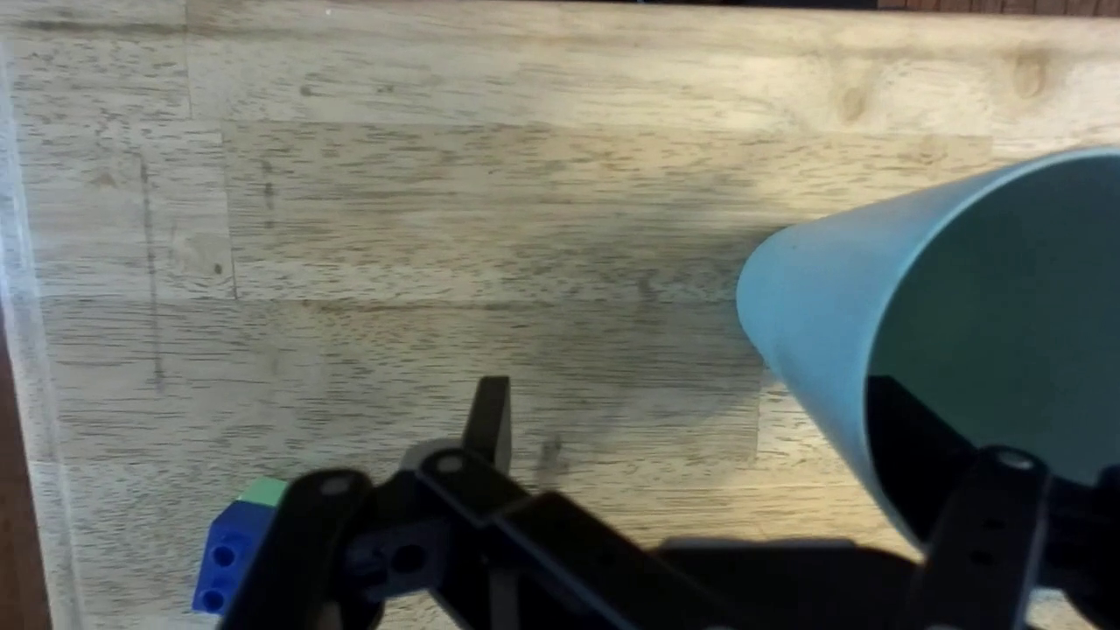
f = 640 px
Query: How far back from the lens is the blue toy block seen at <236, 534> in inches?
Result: 8.2
